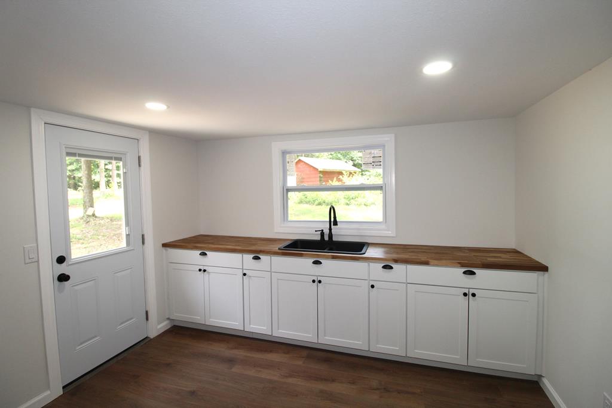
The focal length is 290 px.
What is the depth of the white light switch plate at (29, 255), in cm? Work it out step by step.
Endpoints: (30, 244), (30, 263)
Physical size: about 13.8 cm
Size in pixels = 263 - 244 = 19 px
Depth = focal length * physical size / size in pixels = 290 * 13.8 / 19 = 210.6 cm
